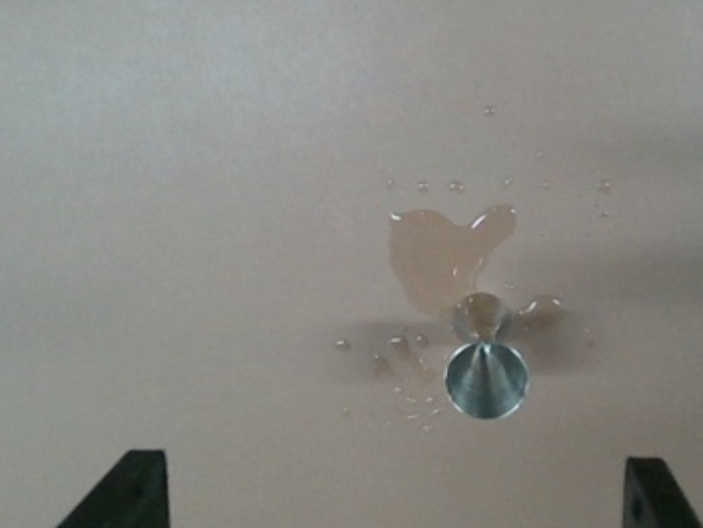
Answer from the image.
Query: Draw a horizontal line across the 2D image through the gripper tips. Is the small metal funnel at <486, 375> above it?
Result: yes
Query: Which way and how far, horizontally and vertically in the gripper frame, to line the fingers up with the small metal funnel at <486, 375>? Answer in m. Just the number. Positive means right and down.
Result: (0.033, 0.062)
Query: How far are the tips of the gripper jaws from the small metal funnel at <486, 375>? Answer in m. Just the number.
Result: 0.289
